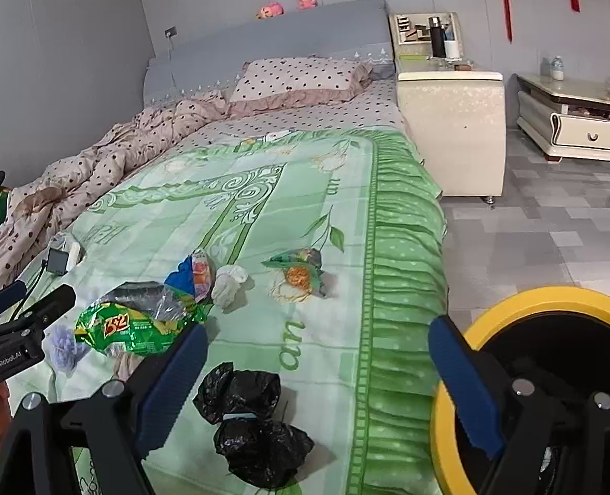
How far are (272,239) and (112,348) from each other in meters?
0.30

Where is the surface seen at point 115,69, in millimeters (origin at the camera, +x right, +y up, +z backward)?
(-1526, 1397, -1915)

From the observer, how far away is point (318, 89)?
1.50m

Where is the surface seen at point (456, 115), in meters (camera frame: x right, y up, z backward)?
(0.604, 0.525, -1.092)

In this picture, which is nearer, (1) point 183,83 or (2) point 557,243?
(2) point 557,243

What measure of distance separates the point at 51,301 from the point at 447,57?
6.063 feet

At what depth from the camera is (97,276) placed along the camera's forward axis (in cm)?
56.4

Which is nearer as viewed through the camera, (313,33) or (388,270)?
(388,270)

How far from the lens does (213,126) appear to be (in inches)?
64.56

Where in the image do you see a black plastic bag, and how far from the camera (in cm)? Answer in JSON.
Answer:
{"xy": [250, 425], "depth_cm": 23.2}

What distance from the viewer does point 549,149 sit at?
56.34 inches

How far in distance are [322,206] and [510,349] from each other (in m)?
0.38

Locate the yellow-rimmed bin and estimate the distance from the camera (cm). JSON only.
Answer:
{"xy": [577, 300], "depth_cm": 24.3}

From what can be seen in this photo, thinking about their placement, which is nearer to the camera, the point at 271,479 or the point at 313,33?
the point at 271,479

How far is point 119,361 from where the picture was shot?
0.31 metres

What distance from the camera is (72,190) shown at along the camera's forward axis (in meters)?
1.11

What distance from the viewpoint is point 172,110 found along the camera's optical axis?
1.69 m

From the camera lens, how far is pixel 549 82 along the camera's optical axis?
56.80 inches

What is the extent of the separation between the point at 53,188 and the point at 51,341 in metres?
0.97
